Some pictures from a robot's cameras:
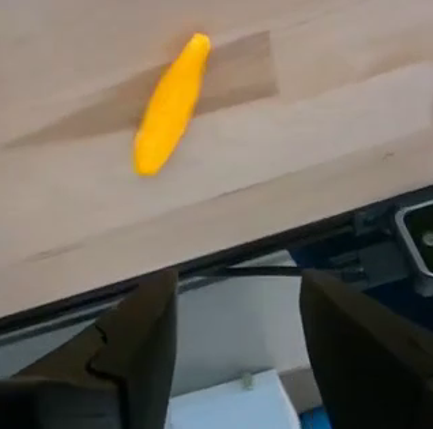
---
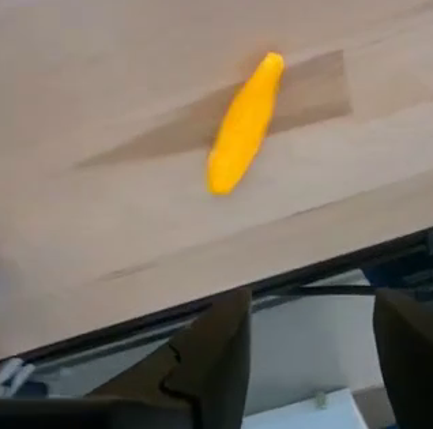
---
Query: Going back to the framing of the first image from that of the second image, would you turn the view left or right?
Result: right
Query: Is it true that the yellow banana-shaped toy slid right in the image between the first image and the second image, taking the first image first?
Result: yes
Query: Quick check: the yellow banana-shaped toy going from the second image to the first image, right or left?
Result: left
